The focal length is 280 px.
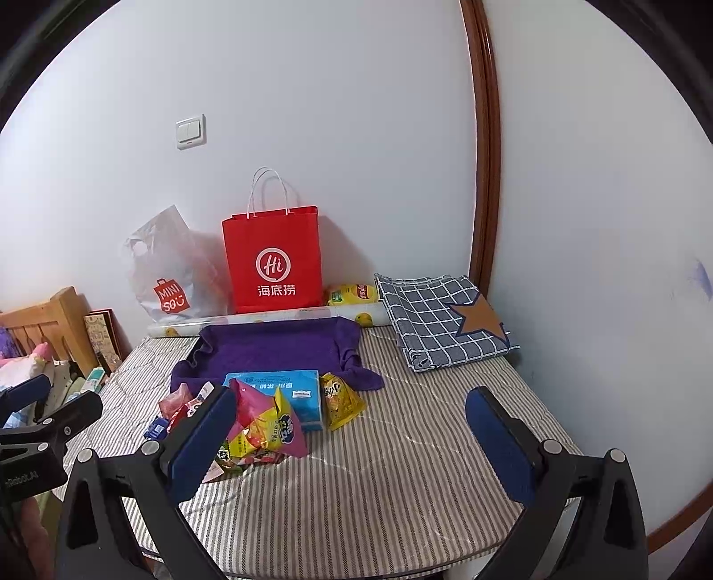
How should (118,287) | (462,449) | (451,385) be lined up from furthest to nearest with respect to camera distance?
(118,287) > (451,385) > (462,449)

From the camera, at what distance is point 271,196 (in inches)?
25.42

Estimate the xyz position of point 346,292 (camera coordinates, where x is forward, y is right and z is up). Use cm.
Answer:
(73.8, -1.5, 4.8)

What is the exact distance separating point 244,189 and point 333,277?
34.9 centimetres

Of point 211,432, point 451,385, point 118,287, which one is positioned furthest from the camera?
point 118,287

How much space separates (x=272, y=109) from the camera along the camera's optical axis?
0.534 meters

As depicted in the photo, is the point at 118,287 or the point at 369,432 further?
the point at 118,287

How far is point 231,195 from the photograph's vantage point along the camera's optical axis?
0.628 meters

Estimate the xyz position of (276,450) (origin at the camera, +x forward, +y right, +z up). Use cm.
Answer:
(29.8, -9.3, -17.3)

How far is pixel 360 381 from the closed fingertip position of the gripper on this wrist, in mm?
343

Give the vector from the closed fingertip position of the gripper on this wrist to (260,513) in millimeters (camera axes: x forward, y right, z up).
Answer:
(120, -112, -208)

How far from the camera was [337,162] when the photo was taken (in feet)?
2.049

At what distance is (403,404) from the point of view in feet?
1.401

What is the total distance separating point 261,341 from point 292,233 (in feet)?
0.831

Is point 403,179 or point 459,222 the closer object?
point 403,179

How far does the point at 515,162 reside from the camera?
0.526m

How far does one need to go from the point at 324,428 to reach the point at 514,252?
609mm

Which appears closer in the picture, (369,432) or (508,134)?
(369,432)

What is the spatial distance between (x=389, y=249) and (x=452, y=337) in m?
0.324

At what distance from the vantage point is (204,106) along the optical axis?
49.5 cm

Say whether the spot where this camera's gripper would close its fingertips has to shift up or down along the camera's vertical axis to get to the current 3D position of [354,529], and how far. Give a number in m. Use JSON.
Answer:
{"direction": "down", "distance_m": 0.213}

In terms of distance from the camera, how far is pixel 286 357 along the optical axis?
54.5 cm

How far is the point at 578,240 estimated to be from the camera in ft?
1.249

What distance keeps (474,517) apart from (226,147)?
88.2 centimetres

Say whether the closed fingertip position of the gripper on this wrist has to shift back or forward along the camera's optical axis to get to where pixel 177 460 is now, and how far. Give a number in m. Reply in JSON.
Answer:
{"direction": "back", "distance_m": 0.070}

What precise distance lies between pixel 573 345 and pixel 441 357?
0.951ft

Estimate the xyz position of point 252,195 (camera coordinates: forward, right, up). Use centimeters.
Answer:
(63.7, -26.1, 29.6)
